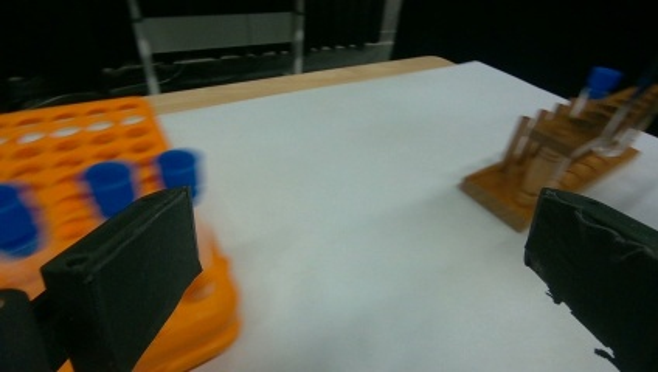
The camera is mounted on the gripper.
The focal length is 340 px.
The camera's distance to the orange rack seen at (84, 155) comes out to 233 mm.
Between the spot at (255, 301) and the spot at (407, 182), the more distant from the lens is the spot at (407, 182).
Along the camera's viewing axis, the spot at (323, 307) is 214 mm out.
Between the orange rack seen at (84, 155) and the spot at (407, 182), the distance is 263 mm.
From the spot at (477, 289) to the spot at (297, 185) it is 167 mm.
